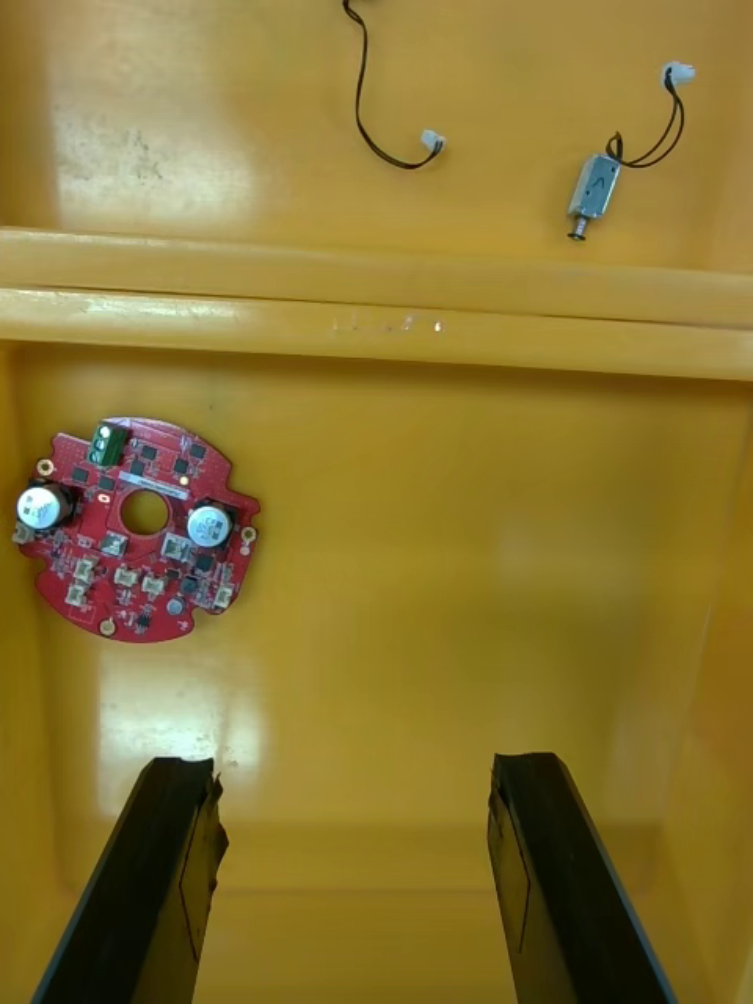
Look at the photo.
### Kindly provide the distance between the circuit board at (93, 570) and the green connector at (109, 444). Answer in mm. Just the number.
52

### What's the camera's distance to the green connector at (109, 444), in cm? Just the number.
23.4

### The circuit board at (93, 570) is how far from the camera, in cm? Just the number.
24.6

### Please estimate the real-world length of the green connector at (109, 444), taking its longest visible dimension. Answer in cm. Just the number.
1.7

